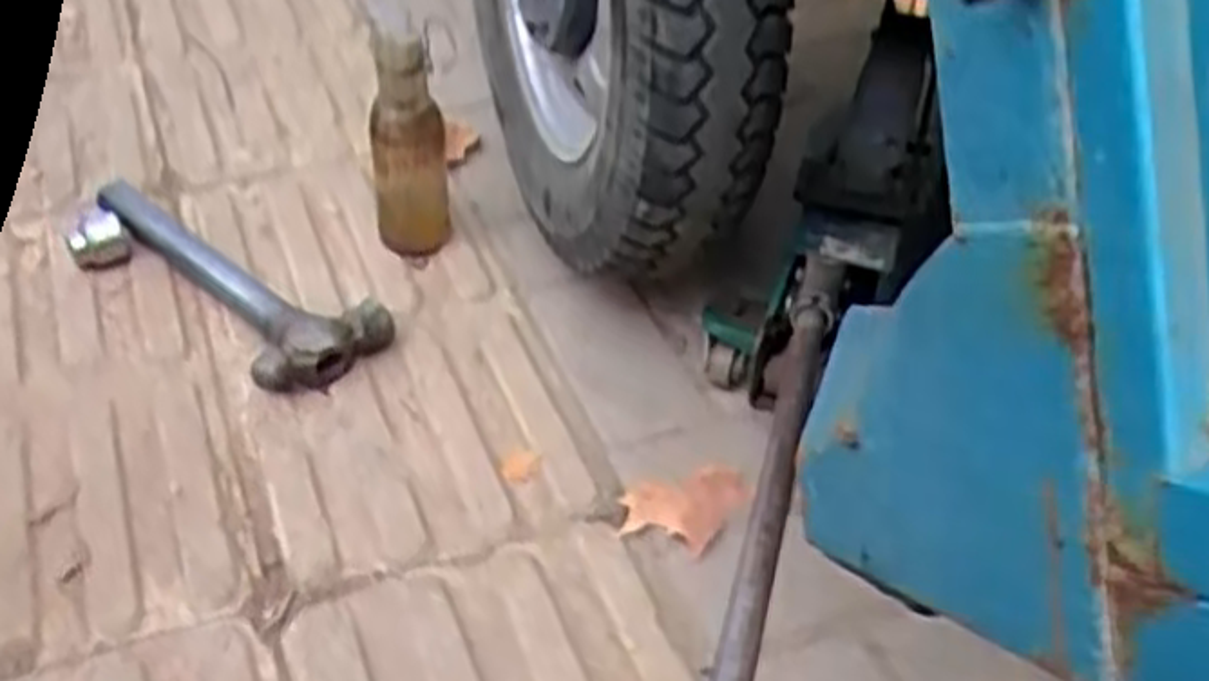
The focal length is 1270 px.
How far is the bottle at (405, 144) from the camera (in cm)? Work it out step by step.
Edges: (400, 38), (416, 257)
True size across the line of sight ≈ 18.2 cm
Size in pixels = √((416 - 400)² + (257 - 38)²) = 220 px
Distance = focal length · true size / size in pixels = 1270 · 18.2 / 220 = 105.1 cm
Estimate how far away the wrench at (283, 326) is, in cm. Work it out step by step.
Edges: (83, 212), (379, 351)
True size across the line of sight ≈ 27.1 cm
Size in pixels = √((379 - 83)² + (351 - 212)²) = 327 px
Distance = focal length · true size / size in pixels = 1270 · 27.1 / 327 = 105.3 cm
